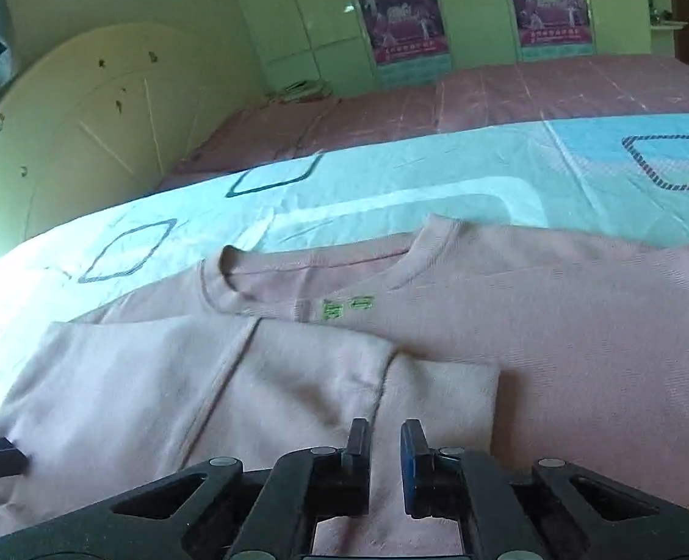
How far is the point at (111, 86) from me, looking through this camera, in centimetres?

125

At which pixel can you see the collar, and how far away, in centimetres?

(320, 266), 32 cm

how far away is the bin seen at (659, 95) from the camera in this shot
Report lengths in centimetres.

bin not found

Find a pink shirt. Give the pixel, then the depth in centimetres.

(601, 351), 19 cm

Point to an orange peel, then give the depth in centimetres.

no orange peel in this image

